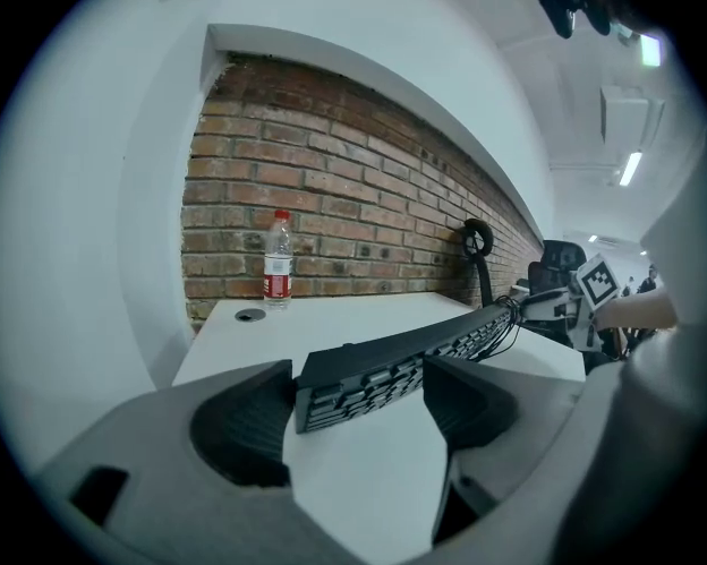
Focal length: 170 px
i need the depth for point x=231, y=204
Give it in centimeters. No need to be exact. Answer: 34
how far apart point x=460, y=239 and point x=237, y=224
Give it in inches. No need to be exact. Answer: 35
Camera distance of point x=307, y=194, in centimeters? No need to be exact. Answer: 41
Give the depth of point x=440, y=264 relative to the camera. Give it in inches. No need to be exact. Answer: 28
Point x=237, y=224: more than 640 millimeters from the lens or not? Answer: No
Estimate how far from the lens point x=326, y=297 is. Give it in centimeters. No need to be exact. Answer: 51
